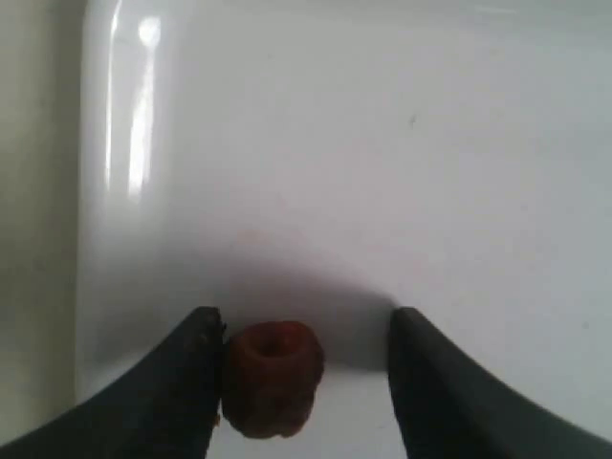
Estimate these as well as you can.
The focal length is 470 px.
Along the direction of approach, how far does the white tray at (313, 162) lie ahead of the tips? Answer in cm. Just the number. 1.3
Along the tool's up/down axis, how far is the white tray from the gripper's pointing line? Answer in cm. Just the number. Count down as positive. -4.4
